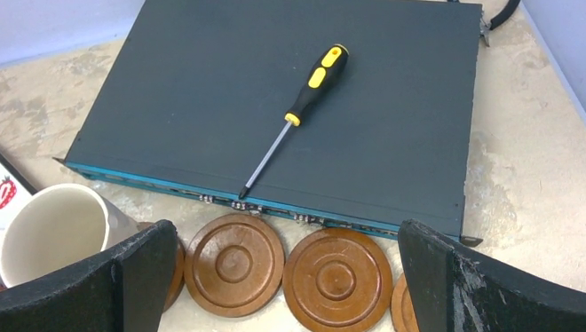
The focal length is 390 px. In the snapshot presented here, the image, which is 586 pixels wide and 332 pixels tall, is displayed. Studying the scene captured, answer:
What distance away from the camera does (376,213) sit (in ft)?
1.208

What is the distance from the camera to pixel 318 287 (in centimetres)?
38.1

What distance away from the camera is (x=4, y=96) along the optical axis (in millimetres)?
573

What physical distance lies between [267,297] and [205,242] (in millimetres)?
94

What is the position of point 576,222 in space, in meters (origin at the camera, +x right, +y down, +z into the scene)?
(0.283, 0.056, 0.379)

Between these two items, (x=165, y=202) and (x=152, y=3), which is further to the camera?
(x=152, y=3)

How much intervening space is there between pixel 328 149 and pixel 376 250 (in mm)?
114

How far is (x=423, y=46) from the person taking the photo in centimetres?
44.4

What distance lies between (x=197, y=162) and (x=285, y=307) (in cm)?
18.1

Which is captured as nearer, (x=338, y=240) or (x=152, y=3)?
(x=338, y=240)

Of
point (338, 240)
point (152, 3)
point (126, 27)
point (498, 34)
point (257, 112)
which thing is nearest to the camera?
point (338, 240)

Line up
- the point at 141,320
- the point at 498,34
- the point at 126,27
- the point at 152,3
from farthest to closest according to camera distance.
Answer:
the point at 126,27
the point at 152,3
the point at 498,34
the point at 141,320

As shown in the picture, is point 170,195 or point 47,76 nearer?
point 170,195

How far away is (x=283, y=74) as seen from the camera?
455mm

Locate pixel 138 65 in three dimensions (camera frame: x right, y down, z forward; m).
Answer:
(-0.197, -0.128, 0.496)

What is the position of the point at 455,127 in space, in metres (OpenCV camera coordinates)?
(0.165, -0.039, 0.395)

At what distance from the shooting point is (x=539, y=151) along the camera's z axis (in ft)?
1.365

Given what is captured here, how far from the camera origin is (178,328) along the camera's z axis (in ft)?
1.283

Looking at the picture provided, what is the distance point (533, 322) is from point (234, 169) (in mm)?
361

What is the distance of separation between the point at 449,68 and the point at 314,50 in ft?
0.503

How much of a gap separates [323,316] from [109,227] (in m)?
0.211

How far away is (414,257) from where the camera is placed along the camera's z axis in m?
0.132

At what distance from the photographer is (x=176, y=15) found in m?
0.524
